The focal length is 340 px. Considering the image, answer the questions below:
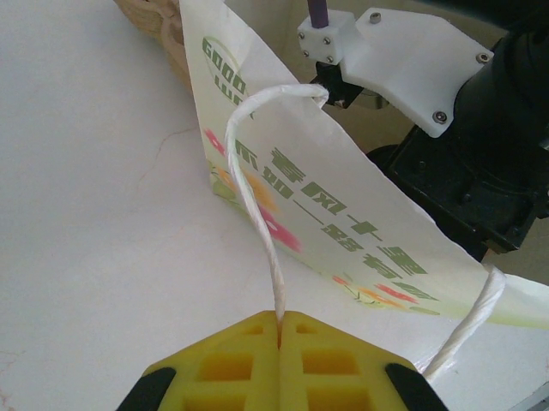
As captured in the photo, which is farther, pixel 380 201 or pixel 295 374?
pixel 380 201

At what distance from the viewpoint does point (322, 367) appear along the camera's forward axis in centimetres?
7.3

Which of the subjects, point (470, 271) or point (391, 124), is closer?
point (470, 271)

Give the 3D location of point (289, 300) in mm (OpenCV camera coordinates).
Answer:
(15, 99, 346)

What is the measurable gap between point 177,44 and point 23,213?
229 millimetres

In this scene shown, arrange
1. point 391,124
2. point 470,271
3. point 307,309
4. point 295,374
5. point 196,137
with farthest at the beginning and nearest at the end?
1. point 196,137
2. point 307,309
3. point 391,124
4. point 470,271
5. point 295,374

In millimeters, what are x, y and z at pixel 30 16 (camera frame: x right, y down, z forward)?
(-293, -226, 401)

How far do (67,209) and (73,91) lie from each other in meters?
0.141

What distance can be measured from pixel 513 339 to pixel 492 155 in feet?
1.104

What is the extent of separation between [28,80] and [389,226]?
430 millimetres

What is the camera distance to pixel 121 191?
0.356m

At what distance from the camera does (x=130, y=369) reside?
31.0 cm

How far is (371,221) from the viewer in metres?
0.147

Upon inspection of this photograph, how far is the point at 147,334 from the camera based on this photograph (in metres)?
0.320

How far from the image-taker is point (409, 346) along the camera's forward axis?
34.8 cm

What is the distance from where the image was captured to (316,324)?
0.269 ft

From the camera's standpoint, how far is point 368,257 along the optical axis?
17.5cm
